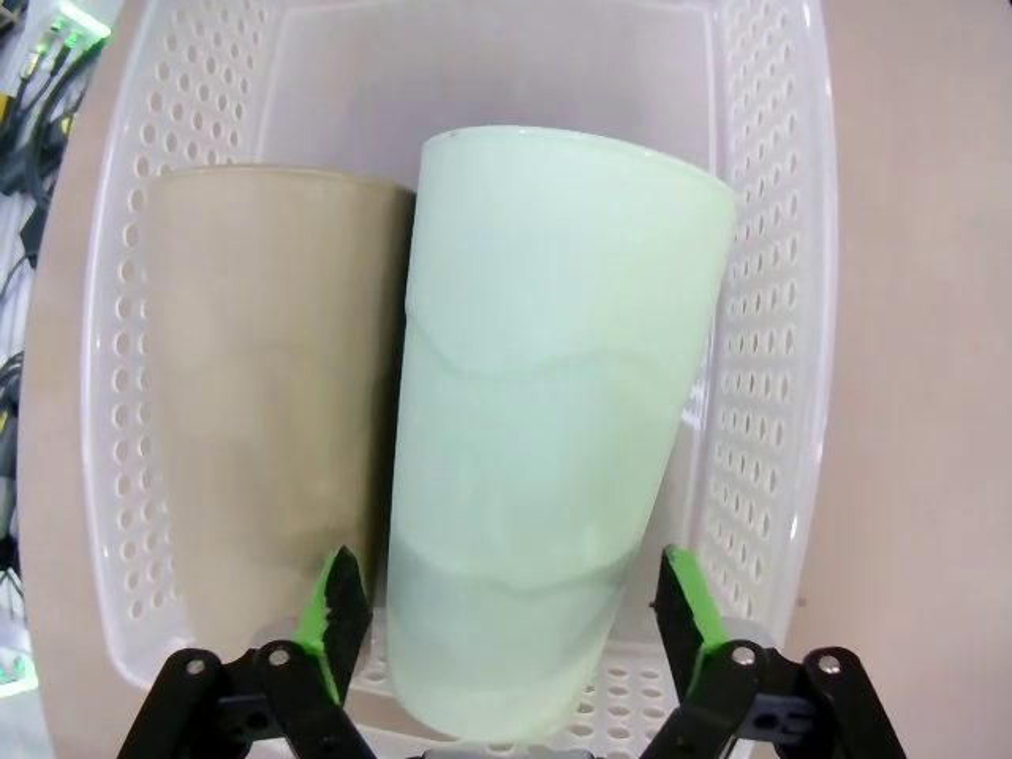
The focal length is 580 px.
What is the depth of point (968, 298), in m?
0.190
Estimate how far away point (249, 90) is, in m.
0.204
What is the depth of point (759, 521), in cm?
14.2
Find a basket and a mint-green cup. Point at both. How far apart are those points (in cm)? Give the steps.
Basket: at (766, 317), depth ≈ 15.2 cm
Mint-green cup: at (554, 396), depth ≈ 12.2 cm
Difference across the image ≈ 6.8 cm
Depth difference = 15.2 − 12.2 = 3.0 cm
Straight-line distance = √(difference across the image² + depth difference²) = √(6.8² + 3.0²) = 7.4 cm
